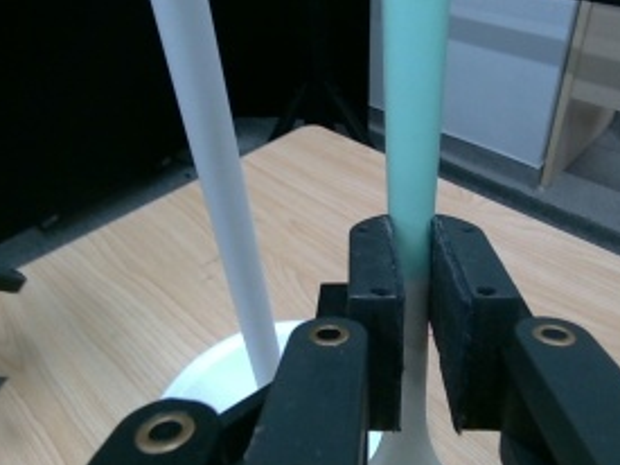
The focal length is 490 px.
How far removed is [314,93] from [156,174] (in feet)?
2.135

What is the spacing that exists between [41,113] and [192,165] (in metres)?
0.541

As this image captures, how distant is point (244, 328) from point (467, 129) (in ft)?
5.180

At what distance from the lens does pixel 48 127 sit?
1505 millimetres

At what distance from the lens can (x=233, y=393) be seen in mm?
399

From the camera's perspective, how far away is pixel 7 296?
527 millimetres

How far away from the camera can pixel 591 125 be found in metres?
1.653

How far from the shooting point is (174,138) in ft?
6.016

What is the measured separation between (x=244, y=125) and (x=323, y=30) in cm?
68.7

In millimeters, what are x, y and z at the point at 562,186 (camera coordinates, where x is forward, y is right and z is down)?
(1566, 855, -157)

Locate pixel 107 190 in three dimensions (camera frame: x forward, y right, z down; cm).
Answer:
(173.0, -67.2, -14.1)

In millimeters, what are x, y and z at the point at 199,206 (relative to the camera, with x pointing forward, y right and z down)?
(613, -131, -32)

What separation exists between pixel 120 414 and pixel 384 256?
1.261 ft

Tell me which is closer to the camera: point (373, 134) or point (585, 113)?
point (585, 113)

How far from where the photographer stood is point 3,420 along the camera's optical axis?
41.5cm

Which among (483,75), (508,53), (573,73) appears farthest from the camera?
(483,75)

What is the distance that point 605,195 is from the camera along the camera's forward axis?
1.506 metres

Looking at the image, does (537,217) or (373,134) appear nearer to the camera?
(537,217)

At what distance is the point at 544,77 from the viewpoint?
4.503 feet

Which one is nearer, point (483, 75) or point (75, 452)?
point (75, 452)

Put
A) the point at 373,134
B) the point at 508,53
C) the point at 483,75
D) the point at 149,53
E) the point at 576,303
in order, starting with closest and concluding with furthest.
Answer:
the point at 576,303 → the point at 508,53 → the point at 483,75 → the point at 149,53 → the point at 373,134

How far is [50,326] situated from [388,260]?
1.585 feet

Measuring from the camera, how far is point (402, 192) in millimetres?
94
